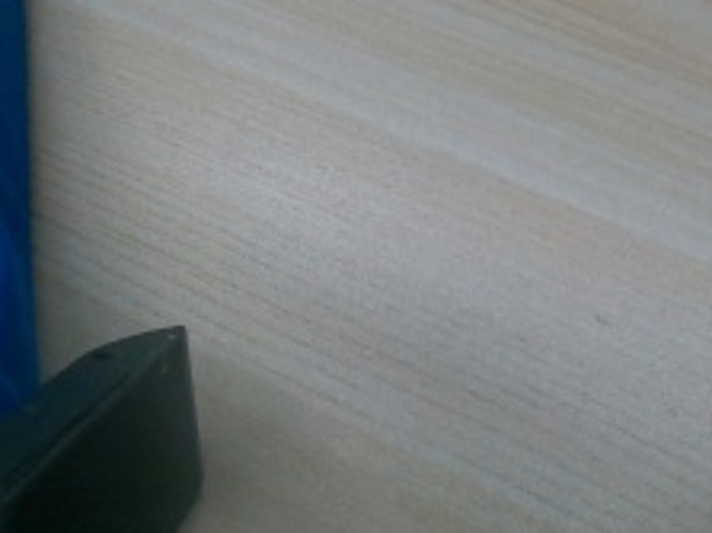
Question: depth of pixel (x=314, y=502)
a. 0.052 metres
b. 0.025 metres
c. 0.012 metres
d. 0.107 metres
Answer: d. 0.107 metres

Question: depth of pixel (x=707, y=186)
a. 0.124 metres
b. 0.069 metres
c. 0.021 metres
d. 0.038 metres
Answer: a. 0.124 metres

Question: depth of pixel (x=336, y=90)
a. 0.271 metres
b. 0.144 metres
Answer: b. 0.144 metres

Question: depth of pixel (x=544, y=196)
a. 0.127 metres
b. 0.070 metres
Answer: a. 0.127 metres

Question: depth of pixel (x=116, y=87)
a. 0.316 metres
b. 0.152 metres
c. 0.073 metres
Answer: b. 0.152 metres

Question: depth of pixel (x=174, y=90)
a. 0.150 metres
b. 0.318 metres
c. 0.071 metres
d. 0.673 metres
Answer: a. 0.150 metres

